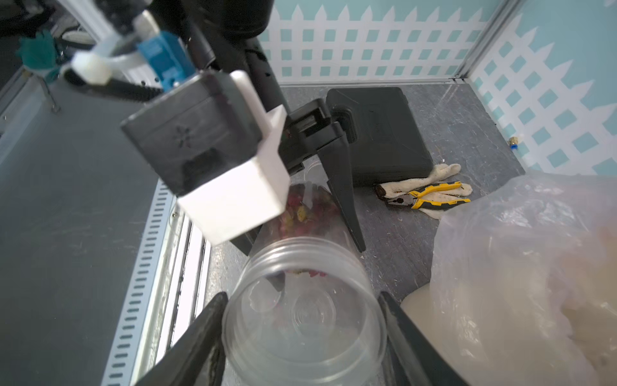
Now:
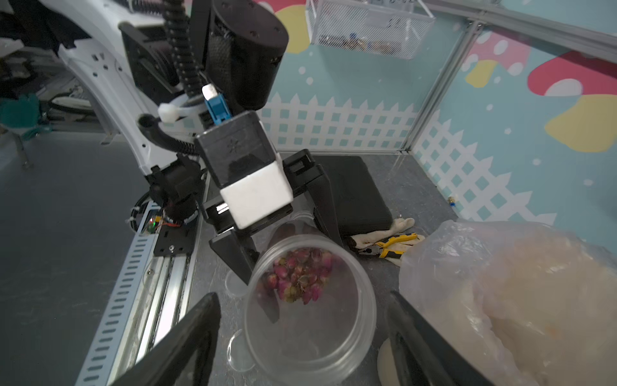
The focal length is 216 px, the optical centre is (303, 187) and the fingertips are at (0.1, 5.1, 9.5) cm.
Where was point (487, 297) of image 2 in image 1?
[570, 293]
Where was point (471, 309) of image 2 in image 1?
[542, 307]
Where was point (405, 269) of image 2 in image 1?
[443, 230]
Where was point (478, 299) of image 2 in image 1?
[556, 296]
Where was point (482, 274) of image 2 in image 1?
[567, 257]
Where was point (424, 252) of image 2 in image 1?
[476, 216]
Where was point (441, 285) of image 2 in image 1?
[496, 265]
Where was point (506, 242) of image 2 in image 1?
[611, 210]
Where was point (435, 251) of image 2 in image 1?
[493, 218]
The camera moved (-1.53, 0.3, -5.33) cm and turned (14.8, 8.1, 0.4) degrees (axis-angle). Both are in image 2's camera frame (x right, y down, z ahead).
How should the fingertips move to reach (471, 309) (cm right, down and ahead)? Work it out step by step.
In image 1: (542, 307)
Lens distortion: small
With the camera's turn undone = (542, 307) rotated by (-14.8, -8.1, -0.4) degrees = (519, 366)
Parallax in y = 366 - 309 = 57 px
Pixels from centre = 366 - 187 = 179 px
Depth = (focal length * move down - pixels from centre * move ahead) / parallax = (216 * 0.3 - 179 * (-5.33)) / 57 = (64.8 - (-954.07)) / 57 = 1018.87 / 57 = 17.9 cm
Right of the camera ~ 14.0 cm
Down from the camera ~ 9.5 cm
From the fingertips = (right, down, depth) - fingertips = (14.0, 9.5, 17.9) - (0.1, 5.1, 9.5) = (13.9, 4.4, 8.4) cm
Is that point where the fingertips would close? no
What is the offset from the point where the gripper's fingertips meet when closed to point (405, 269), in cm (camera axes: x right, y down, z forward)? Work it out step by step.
In image 1: (443, 230)
Lens distortion: small, but non-square pixels can throw off triangulation
Estimated depth ~ 28.4 cm
Right of the camera ~ 13.4 cm
Down from the camera ~ 10.1 cm
From the fingertips = (right, down, depth) - fingertips = (13.4, 10.1, 28.4) - (0.1, 5.1, 9.5) = (13.3, 5.0, 18.9) cm
Is that point where the fingertips would close? no
